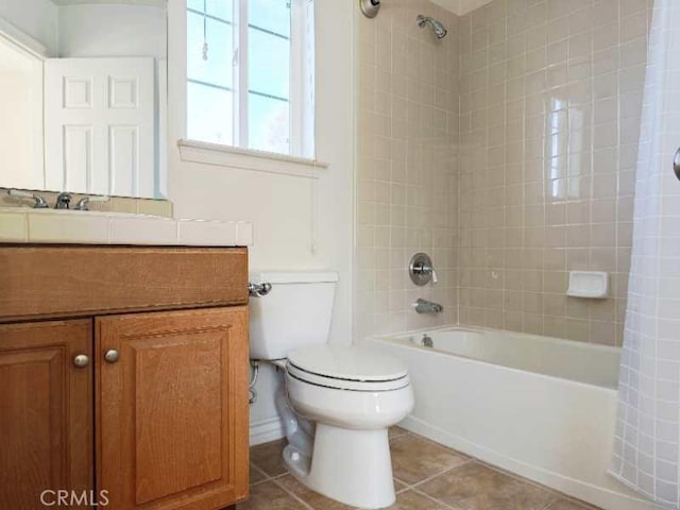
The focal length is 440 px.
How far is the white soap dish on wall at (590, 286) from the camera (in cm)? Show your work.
Endpoints: (567, 284), (609, 285)
True size: about 19.1 cm
Size in the image = sqrt((609 - 567)^2 + (285 - 284)^2) = 42 px
Depth = focal length * true size / size in the image = 440 * 19.1 / 42 = 200.1 cm
